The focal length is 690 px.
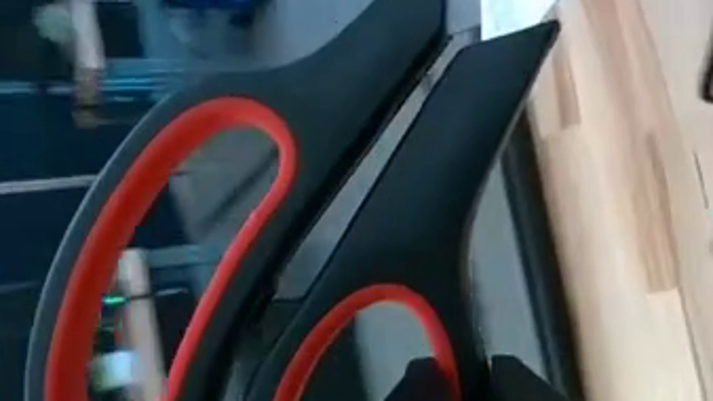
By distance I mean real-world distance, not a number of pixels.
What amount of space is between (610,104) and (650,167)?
0.049 metres

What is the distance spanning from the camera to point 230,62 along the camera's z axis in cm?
343.0

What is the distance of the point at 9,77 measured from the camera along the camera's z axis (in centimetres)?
317.3

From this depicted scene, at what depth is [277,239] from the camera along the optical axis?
0.359 ft

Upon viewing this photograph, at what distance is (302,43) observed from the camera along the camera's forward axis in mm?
3289

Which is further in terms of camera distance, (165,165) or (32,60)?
(32,60)

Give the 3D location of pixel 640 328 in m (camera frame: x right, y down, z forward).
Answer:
(0.173, 0.077, 0.397)

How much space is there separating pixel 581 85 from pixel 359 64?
1.149 ft

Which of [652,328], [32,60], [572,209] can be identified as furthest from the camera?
[32,60]

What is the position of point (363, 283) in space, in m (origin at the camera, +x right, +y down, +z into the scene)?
(0.001, 0.013, 0.105)

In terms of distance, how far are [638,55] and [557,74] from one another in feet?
0.224

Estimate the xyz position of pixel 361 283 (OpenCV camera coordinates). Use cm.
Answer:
(0.1, 1.3, 10.5)

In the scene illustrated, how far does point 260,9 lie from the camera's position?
139.80 inches

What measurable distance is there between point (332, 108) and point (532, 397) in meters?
0.055

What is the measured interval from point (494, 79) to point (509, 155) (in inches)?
15.06

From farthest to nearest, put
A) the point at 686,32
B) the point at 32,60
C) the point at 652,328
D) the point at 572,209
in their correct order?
the point at 32,60 → the point at 572,209 → the point at 652,328 → the point at 686,32

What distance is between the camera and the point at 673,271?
372 mm

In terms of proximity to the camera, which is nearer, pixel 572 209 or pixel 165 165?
pixel 165 165

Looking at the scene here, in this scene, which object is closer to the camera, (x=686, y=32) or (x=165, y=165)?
(x=165, y=165)

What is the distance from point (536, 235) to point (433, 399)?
39.9 cm

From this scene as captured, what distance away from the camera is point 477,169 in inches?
4.20

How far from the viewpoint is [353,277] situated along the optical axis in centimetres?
10.6

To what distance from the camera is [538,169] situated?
0.472m
